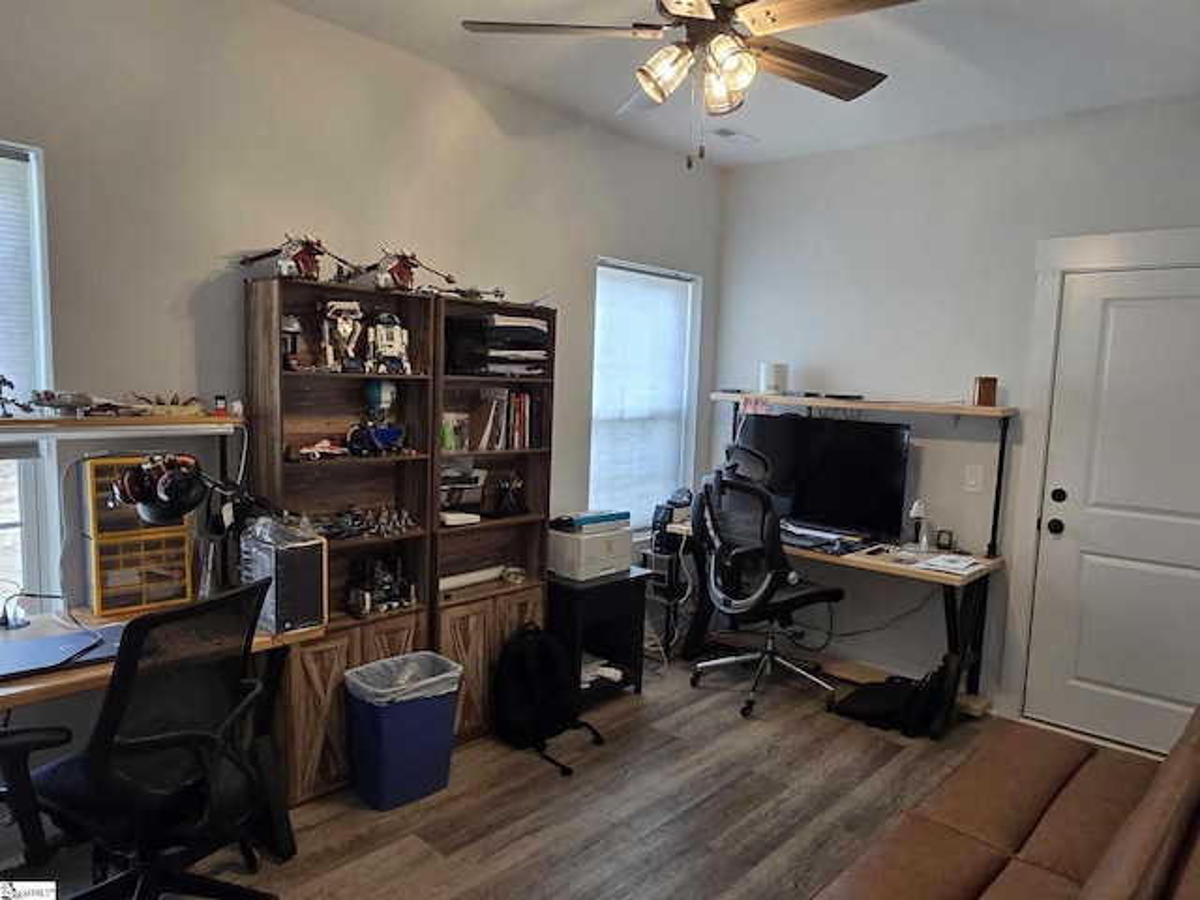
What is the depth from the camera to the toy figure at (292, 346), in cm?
269.3
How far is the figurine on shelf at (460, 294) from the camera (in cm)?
323.0
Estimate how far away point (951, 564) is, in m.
3.551
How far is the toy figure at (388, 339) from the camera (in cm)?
292.6
